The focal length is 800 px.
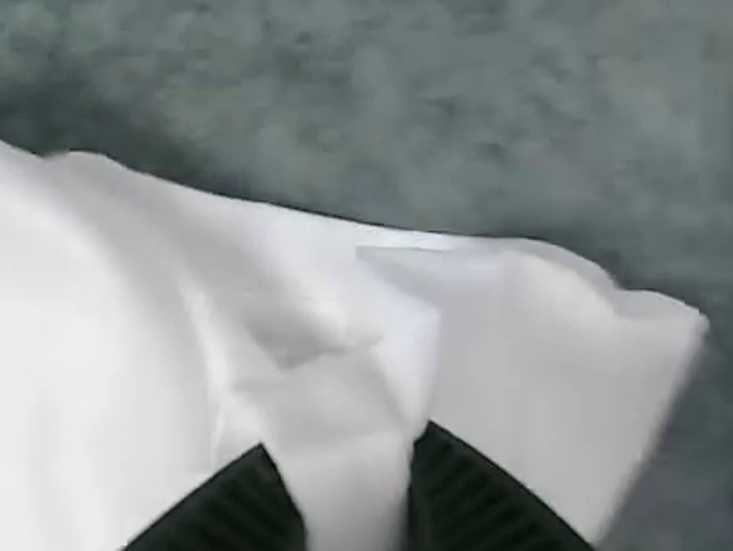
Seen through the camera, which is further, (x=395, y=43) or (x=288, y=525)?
(x=395, y=43)

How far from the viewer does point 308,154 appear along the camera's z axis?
18.1 centimetres

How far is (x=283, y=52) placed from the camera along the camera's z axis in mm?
178

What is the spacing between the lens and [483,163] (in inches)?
7.20

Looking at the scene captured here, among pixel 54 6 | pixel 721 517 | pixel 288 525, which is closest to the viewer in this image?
pixel 288 525

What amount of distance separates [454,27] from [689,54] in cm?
5.5

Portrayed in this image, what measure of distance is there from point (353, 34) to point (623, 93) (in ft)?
0.206

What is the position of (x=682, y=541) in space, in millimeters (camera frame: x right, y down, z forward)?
(80, 67, 198)

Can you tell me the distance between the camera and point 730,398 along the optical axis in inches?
7.61

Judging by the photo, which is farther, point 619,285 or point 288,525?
point 619,285

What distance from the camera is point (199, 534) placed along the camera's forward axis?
0.326ft

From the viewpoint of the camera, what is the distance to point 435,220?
184 mm

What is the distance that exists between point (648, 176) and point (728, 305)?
0.125ft

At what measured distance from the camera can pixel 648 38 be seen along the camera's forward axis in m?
0.181

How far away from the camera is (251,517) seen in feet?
0.340

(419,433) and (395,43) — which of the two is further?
(395,43)

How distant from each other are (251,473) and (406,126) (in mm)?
95

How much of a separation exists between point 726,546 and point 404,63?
0.472ft

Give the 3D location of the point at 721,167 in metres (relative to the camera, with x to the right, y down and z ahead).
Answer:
(0.084, -0.026, 0.186)

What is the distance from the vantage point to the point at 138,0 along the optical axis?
0.574 ft

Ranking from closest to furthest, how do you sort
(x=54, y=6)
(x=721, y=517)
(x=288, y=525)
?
(x=288, y=525) < (x=54, y=6) < (x=721, y=517)

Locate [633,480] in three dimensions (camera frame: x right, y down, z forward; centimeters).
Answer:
(6.6, 5.1, 19.5)

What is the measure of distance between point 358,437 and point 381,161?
8.0 centimetres
